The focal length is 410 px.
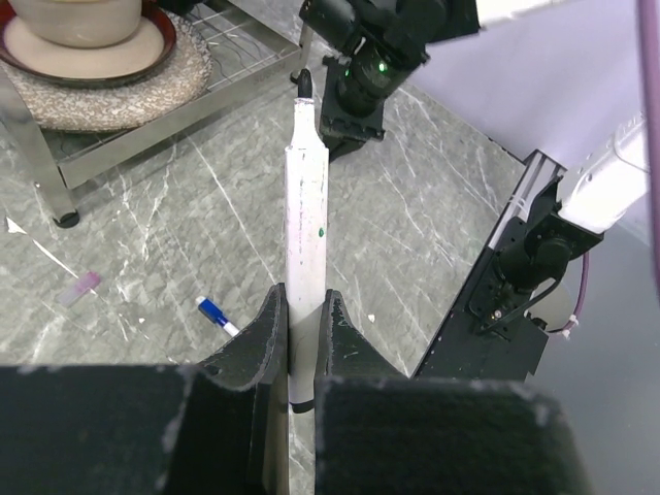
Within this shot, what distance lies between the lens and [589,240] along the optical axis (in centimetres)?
42.7

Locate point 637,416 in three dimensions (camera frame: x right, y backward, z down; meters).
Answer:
(0.386, -0.499, 0.207)

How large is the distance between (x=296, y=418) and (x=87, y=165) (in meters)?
0.424

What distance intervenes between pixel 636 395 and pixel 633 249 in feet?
0.863

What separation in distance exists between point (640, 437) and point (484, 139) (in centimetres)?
48.1

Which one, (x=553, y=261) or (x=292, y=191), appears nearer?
(x=292, y=191)

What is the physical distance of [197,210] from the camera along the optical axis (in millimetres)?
469

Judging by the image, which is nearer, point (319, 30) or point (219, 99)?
point (319, 30)

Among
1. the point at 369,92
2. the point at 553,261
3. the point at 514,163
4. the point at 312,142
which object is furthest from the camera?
the point at 514,163

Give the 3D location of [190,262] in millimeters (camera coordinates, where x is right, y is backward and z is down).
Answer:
(-150, -436, 13)

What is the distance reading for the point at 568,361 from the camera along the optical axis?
511 mm

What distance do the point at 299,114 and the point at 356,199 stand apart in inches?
17.47

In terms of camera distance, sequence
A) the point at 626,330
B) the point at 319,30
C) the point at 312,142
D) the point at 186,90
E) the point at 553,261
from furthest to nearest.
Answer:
the point at 626,330 > the point at 186,90 > the point at 553,261 > the point at 319,30 > the point at 312,142

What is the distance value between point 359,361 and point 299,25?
75.4 cm

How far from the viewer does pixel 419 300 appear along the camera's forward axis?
495 millimetres

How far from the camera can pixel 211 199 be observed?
0.482 metres

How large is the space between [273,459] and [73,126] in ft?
1.499

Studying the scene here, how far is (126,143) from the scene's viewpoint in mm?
411

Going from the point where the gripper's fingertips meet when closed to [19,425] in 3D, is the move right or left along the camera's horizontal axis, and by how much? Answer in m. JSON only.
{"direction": "left", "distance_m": 0.018}

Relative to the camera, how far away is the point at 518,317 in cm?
51.6

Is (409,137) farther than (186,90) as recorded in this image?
Yes

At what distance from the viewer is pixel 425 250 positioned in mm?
537

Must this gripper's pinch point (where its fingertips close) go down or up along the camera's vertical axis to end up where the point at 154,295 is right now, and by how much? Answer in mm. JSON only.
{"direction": "down", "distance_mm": 28}

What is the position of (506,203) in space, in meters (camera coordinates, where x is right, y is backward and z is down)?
(0.280, -0.631, -0.073)

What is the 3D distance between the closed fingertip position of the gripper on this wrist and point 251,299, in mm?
298

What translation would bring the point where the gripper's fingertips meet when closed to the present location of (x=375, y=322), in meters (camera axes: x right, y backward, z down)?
(0.060, -0.315, 0.065)

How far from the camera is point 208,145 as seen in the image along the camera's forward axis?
1.704 feet
